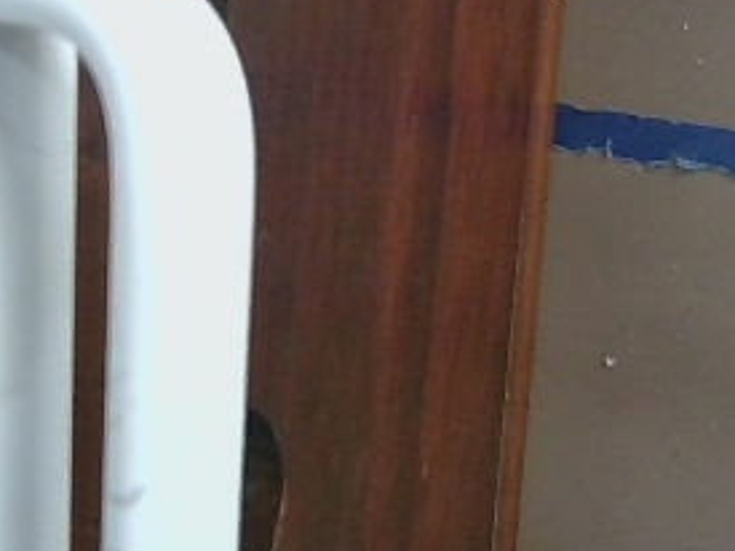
Q1. Range to the spot at (207,308)?
A. 23.8 cm
B. 11.3 cm
A1. B

Q2. Out of the spot at (511,68) and the spot at (265,327), which one is the farther away?
A. the spot at (265,327)
B. the spot at (511,68)
A2. B

Q3. Which is farther away in this picture, the spot at (485,92) or the spot at (4,549)?
A. the spot at (4,549)
B. the spot at (485,92)
A3. B

Q4. Depth estimate for the spot at (501,236), please.
A. 10.5 cm
B. 16.2 cm
C. 25.1 cm
D. 6.8 cm
A4. C

Q5. i need the depth for the spot at (52,365)
A. 20.6 cm
B. 14.1 cm
A5. B

